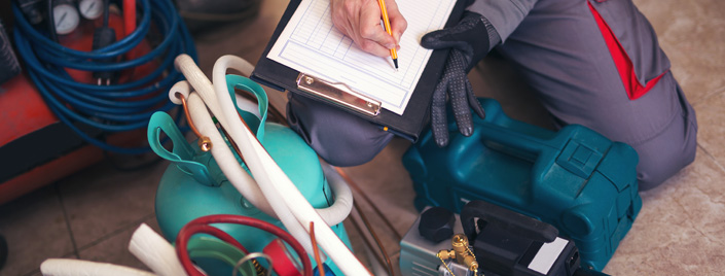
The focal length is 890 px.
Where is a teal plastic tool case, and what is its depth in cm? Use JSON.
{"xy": [535, 177], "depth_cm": 121.9}
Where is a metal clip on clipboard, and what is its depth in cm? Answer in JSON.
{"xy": [338, 95], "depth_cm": 116.6}
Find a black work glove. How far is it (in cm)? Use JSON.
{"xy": [457, 73], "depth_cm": 124.6}
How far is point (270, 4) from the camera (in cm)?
178.6
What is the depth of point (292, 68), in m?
1.183
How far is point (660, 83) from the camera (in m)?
1.384
